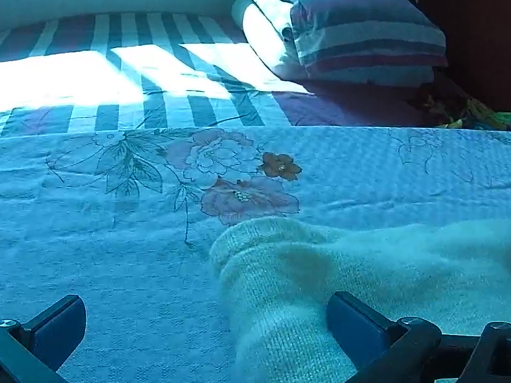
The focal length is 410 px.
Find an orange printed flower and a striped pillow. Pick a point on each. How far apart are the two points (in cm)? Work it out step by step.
Orange printed flower: pixel (275, 166), depth ≈ 26.6 cm
Striped pillow: pixel (348, 18), depth ≈ 94.5 cm
Gap in the image plane ≈ 56.2 cm
Depth gap = 94.5 - 26.6 = 67.9 cm
Distance = √(gap in the image plane² + depth gap²) = √(56.2² + 67.9²) = 88.1 cm
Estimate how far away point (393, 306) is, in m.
0.149
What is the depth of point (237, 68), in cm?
109.3
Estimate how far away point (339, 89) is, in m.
1.041
